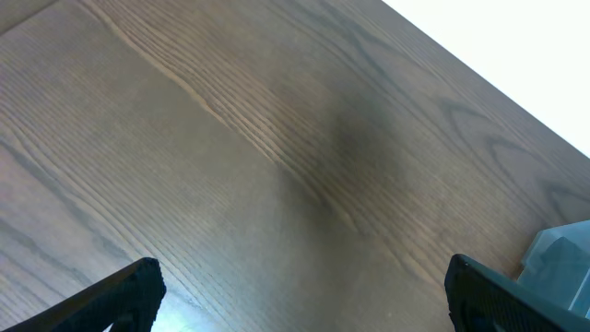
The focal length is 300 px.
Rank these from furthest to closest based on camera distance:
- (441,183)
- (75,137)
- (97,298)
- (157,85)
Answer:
(441,183) → (157,85) → (75,137) → (97,298)

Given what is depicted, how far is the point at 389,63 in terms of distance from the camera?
1.562ft

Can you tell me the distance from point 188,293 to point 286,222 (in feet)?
0.45

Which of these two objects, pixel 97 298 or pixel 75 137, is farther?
pixel 75 137

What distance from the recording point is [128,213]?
13.52 inches

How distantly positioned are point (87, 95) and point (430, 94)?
1.603 feet

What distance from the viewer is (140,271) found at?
0.285 ft

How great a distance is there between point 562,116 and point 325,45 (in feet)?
1.31

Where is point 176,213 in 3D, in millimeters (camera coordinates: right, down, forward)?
(-142, 56, 353)

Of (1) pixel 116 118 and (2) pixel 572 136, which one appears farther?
(2) pixel 572 136

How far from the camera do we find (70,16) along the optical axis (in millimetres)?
401

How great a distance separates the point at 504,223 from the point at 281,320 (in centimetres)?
34.3

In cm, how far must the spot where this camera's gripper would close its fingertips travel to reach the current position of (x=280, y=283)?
27.7

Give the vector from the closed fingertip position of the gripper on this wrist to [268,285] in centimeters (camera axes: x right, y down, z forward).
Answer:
(-3.2, 10.5, 25.3)

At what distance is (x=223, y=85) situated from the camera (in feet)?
1.36

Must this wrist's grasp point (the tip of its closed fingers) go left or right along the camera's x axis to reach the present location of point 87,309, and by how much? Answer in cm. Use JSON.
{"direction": "left", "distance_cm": 4.7}

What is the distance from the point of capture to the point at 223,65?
1.386ft

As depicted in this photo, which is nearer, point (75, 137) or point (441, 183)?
point (75, 137)

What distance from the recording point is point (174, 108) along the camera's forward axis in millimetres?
391

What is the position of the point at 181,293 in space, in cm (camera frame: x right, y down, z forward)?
(-12.8, 14.1, 32.9)

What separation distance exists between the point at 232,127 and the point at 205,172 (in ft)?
0.23

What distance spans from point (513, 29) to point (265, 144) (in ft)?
1.29

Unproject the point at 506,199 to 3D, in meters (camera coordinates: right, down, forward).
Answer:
(0.312, 0.050, 0.441)

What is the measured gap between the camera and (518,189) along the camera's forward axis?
17.74 inches

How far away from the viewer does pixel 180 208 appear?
0.36m

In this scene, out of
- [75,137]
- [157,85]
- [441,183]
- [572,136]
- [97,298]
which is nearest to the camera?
[97,298]

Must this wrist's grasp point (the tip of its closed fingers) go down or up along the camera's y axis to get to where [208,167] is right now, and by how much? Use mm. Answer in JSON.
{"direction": "up", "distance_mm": 32}
